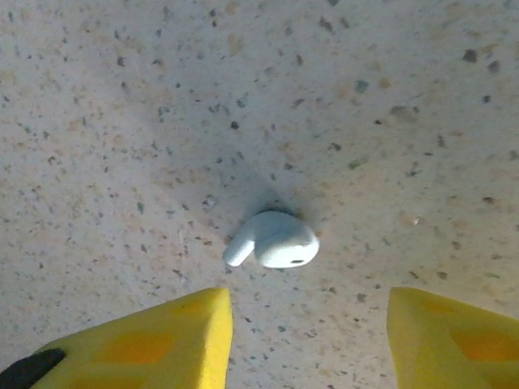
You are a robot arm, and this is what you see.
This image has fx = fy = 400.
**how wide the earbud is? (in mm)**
14 mm

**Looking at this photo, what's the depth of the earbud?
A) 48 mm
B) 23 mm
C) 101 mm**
C) 101 mm

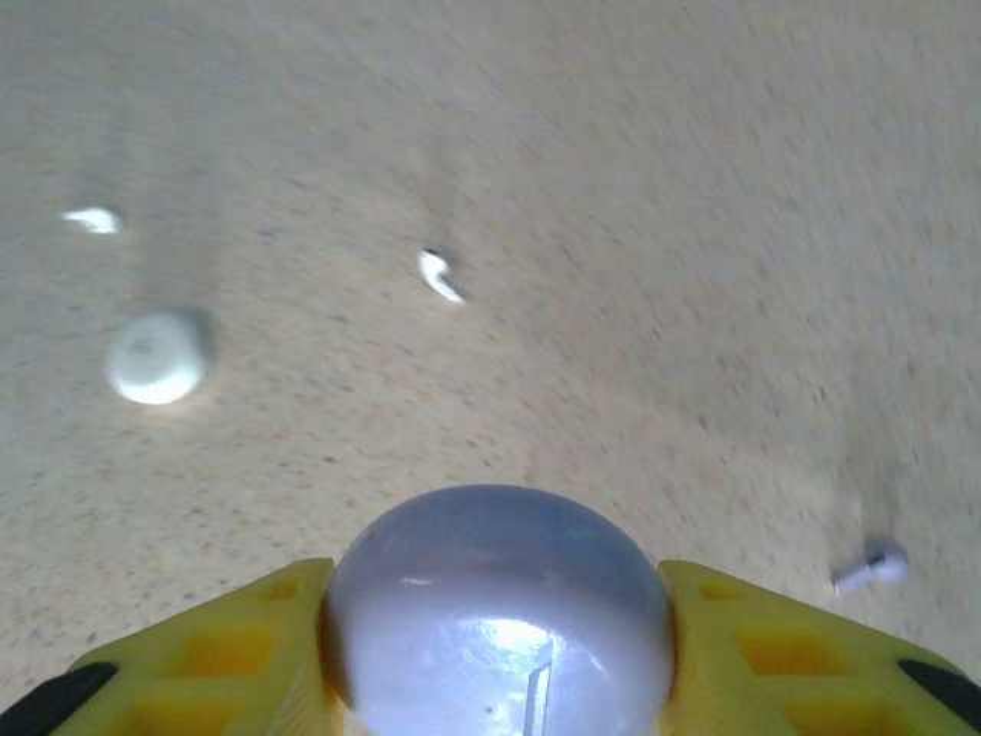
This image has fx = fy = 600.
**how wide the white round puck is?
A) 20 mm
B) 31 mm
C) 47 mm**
C) 47 mm

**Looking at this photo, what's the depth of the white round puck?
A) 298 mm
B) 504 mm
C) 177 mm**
A) 298 mm

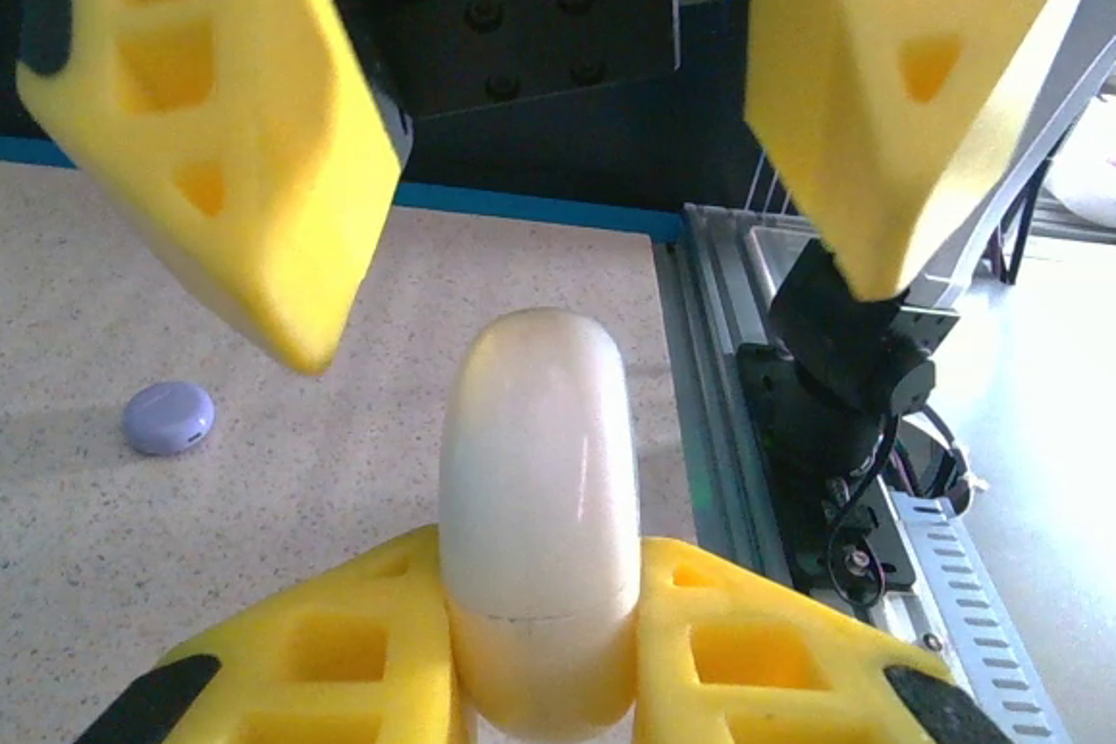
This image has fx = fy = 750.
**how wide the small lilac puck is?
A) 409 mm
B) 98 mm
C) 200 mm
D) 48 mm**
D) 48 mm

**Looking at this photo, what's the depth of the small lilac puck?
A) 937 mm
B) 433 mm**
B) 433 mm

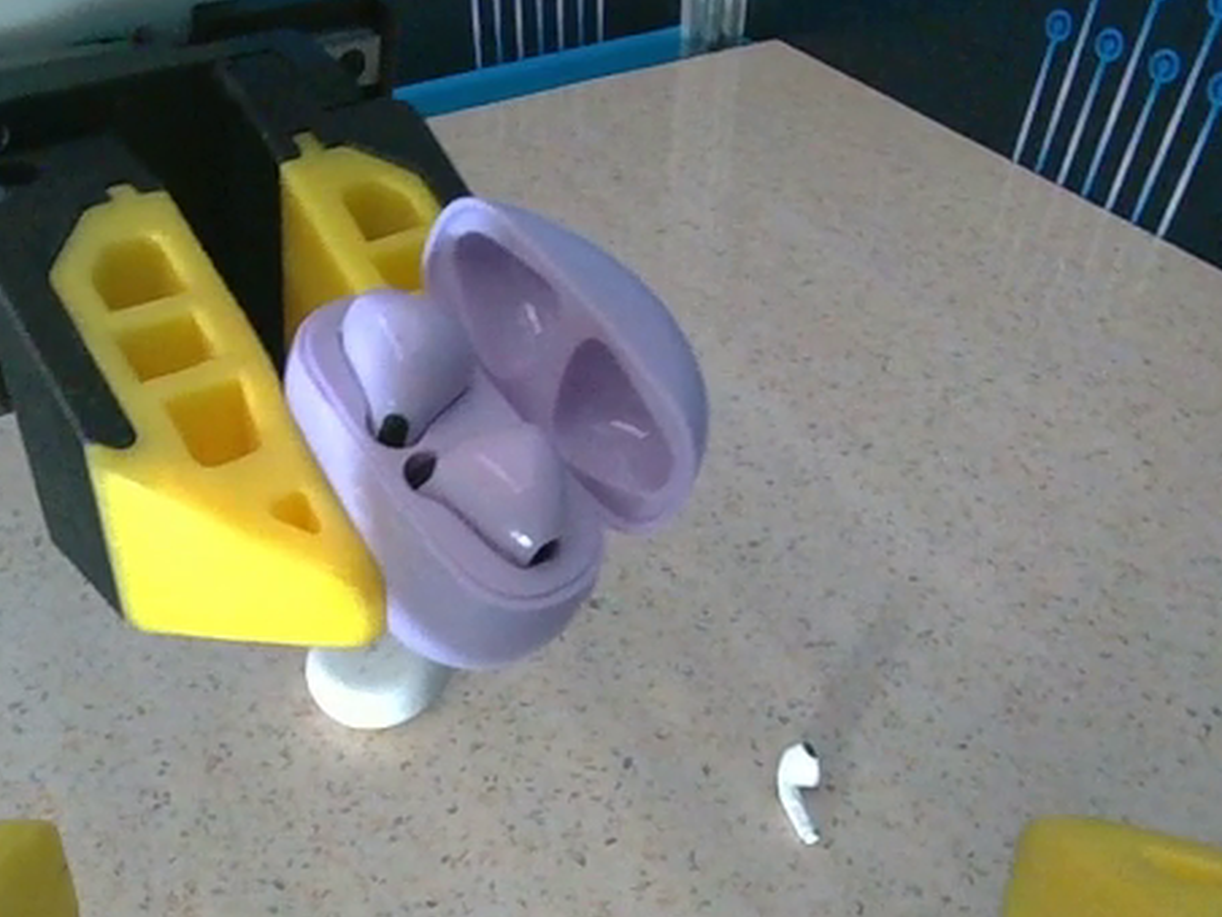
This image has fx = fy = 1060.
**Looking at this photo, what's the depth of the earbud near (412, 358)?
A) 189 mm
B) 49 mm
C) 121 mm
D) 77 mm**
C) 121 mm

